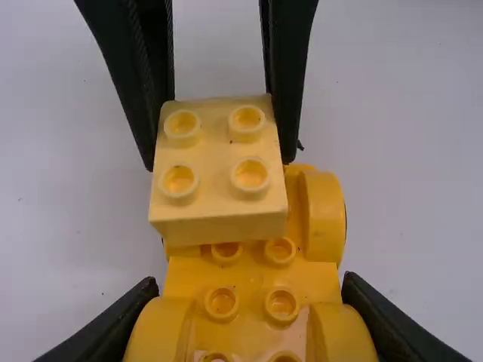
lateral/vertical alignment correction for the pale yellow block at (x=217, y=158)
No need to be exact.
left by 1 cm, up by 4 cm
